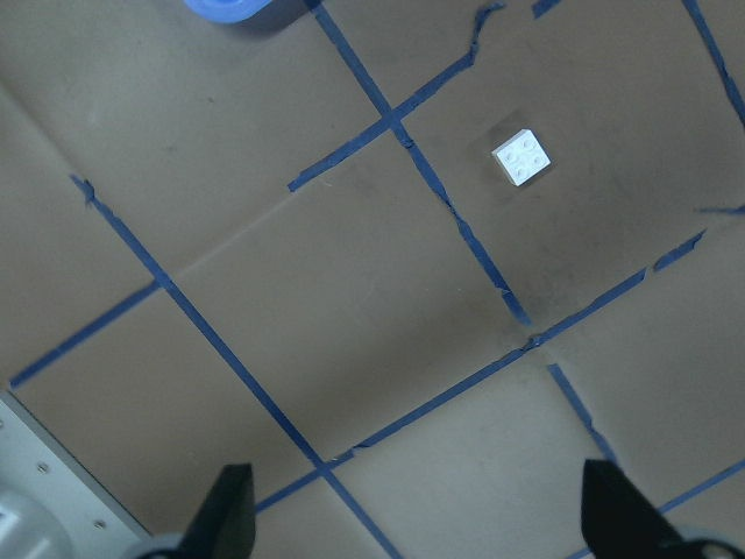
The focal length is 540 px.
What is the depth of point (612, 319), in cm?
49.2
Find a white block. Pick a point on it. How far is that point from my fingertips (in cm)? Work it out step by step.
Where the fingertips would meet: pixel (415, 478), depth ≈ 16.0 cm
White block: pixel (520, 156), depth ≈ 43.1 cm
Forward = object depth - fingertip depth = 43.1 - 16.0 = 27.1 cm
Right of the fingertips ≈ 10.2 cm
Down from the fingertips ≈ -15.6 cm
Straight-line distance = √(forward² + right² + down²) = √(27.1² + 10.2² + (-15.6)²) = 32.9 cm
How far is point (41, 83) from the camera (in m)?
0.42
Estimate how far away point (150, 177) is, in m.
0.45
